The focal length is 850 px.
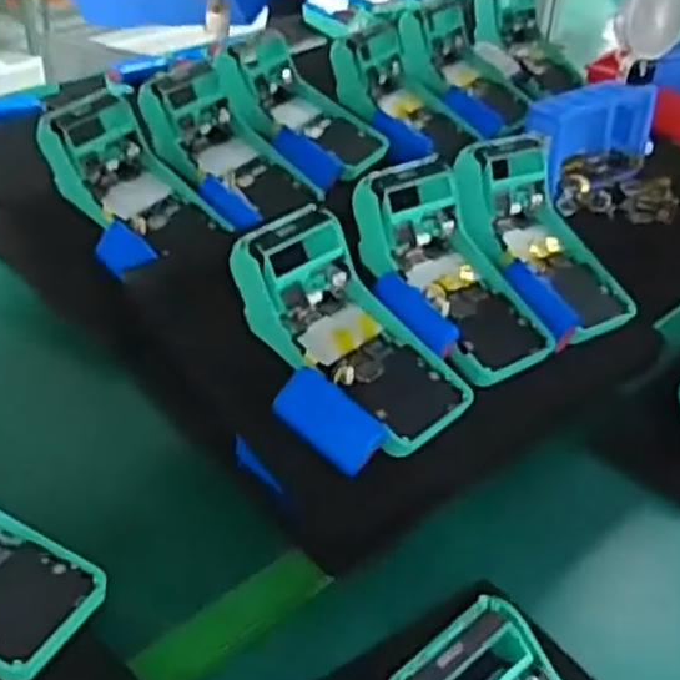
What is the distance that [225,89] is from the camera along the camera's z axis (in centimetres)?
78.9

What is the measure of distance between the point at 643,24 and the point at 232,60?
1.430 ft

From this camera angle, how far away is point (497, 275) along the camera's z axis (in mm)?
637

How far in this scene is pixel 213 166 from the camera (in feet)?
2.587

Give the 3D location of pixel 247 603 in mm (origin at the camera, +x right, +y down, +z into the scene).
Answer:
(-55, 156, 497)

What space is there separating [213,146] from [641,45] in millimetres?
475

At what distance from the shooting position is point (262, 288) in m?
0.545

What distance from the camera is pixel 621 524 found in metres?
0.595

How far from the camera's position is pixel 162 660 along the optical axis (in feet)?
1.525

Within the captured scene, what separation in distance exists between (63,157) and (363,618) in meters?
0.438

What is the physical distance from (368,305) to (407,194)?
0.135m

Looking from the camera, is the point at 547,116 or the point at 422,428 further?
the point at 547,116

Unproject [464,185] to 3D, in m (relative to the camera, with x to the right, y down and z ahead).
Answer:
(0.095, -0.117, 0.657)

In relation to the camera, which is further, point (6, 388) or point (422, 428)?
point (6, 388)

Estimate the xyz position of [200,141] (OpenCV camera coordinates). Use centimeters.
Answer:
(-12.6, -17.8, 78.8)

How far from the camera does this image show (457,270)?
2.109 ft

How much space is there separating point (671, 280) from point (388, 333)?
1.152 ft

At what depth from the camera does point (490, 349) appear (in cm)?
58.8

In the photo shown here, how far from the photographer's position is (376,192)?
605mm

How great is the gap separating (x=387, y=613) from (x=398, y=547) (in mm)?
56
